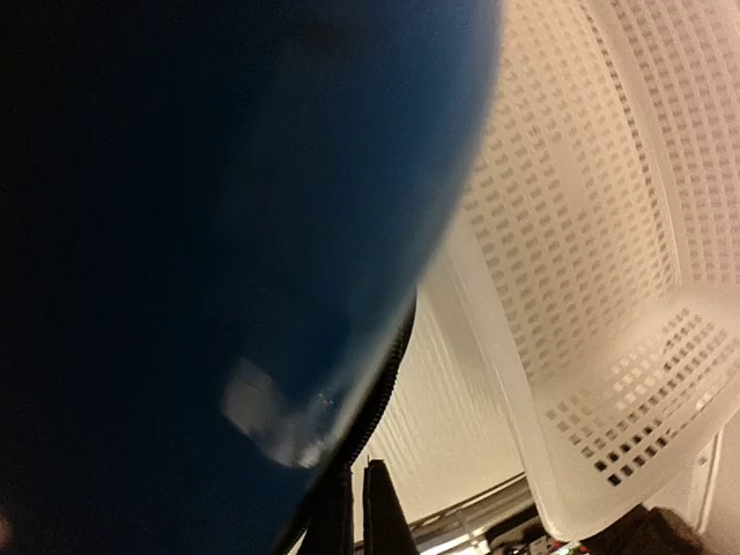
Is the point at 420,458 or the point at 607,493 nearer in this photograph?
the point at 607,493

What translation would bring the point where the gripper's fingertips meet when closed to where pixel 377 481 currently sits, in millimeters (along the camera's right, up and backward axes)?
(4, 7, 12)

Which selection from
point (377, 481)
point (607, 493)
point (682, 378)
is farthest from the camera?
point (682, 378)

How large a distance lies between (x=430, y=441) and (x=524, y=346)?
91mm

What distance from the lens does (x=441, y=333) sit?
0.799ft

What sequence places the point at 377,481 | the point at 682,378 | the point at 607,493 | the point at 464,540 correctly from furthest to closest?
the point at 464,540 → the point at 682,378 → the point at 607,493 → the point at 377,481

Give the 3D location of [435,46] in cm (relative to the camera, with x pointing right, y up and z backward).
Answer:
(4.4, 13.7, -20.6)

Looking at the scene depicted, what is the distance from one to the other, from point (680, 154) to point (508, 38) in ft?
0.527

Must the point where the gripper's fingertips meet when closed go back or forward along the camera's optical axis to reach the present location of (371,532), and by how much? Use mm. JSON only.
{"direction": "back", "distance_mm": 29}

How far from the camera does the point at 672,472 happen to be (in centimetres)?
16.5

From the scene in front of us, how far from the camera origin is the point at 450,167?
8.87 inches

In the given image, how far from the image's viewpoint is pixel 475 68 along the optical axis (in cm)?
21.9

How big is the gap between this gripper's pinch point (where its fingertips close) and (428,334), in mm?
156

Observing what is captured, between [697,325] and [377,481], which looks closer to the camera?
[377,481]

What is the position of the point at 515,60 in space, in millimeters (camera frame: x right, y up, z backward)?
(101, 144, -222)

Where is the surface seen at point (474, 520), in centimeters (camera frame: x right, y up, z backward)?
(9.0, -19.4, -26.9)

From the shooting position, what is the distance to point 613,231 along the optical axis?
0.252 meters

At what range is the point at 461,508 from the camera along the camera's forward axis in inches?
10.63

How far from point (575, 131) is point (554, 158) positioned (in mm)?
29

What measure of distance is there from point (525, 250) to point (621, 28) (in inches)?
7.79

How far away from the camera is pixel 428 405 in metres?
0.250

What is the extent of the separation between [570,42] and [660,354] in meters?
0.240

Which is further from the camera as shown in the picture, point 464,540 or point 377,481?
point 464,540

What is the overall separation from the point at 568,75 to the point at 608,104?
0.041 metres

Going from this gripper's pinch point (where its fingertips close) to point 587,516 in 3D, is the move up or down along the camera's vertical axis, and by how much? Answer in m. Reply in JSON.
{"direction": "down", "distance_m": 0.077}

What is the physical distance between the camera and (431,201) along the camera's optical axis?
225 mm

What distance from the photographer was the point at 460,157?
0.227 metres
